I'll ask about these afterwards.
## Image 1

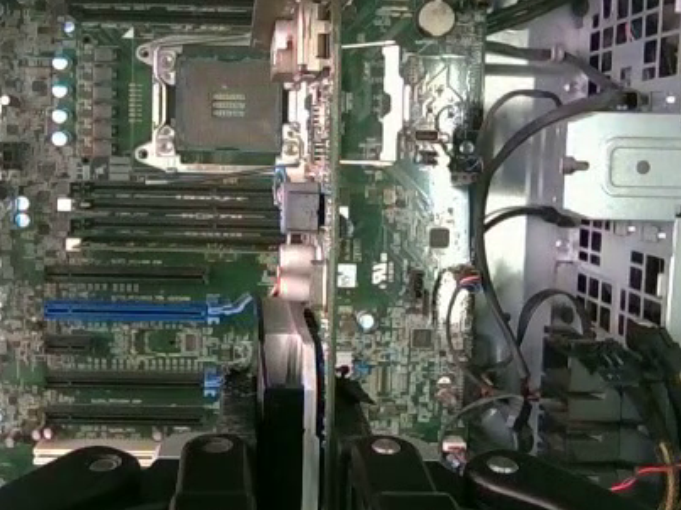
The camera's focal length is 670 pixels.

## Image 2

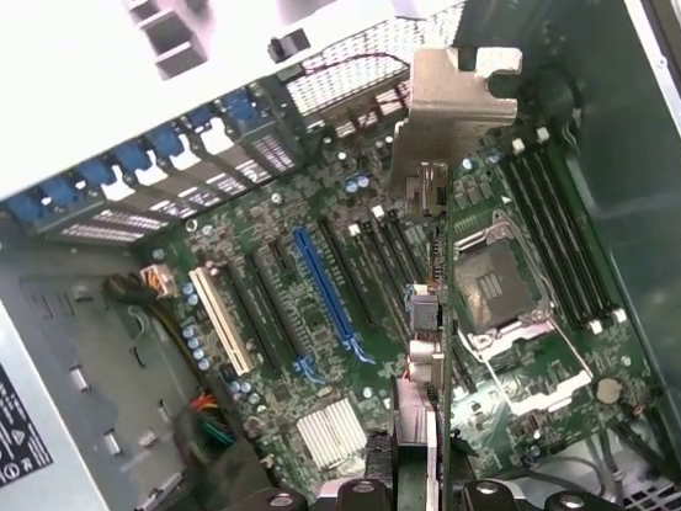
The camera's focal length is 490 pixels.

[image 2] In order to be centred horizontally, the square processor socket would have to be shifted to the left.
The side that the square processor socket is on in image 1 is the left.
